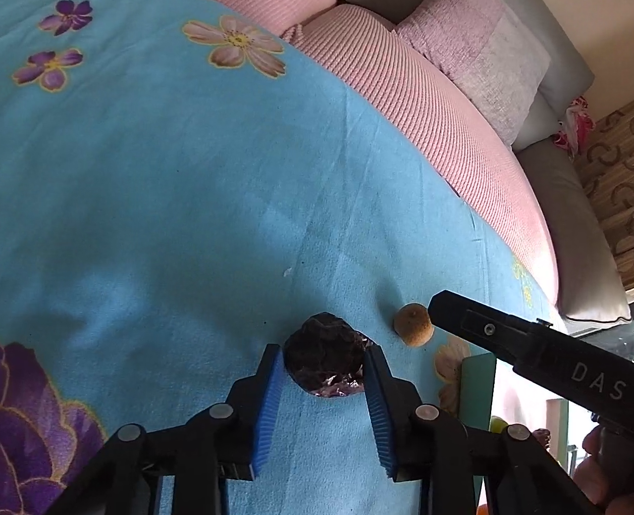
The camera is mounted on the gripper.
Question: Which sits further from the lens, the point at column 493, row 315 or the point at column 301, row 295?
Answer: point at column 301, row 295

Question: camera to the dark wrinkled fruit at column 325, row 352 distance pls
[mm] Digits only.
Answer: 117

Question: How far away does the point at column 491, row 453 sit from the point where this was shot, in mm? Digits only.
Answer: 60

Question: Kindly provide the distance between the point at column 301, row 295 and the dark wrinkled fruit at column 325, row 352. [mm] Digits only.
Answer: 37

